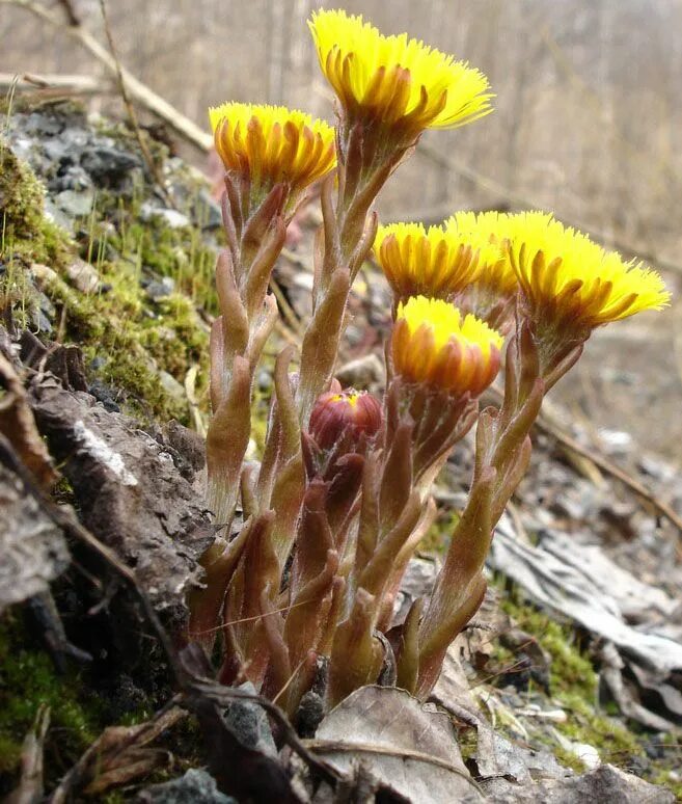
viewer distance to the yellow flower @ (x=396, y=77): 17.5 centimetres.
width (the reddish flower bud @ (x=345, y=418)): 1.2 centimetres.
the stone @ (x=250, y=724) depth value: 16.6 centimetres.
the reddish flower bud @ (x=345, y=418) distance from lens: 18.0 centimetres.
